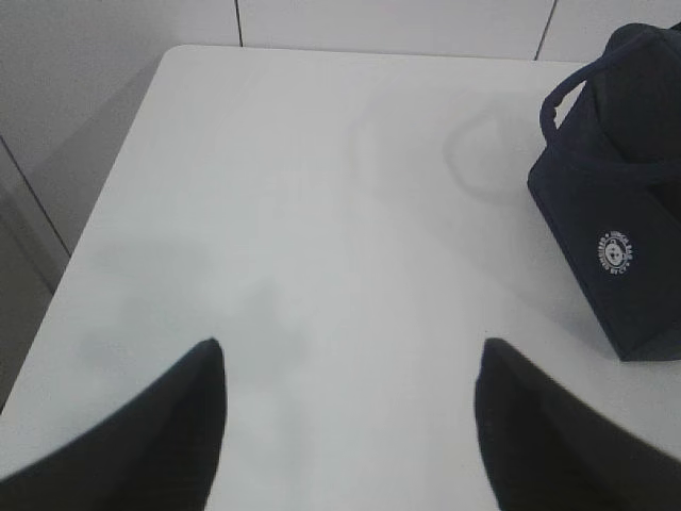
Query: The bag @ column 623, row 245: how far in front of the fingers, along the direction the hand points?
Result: 0.220 meters
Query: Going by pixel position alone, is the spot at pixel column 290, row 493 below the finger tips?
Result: yes
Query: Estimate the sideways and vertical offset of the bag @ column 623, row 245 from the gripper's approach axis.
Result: right by 0.178 meters, down by 0.051 meters
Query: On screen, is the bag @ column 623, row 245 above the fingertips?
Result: yes
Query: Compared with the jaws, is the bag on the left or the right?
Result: right
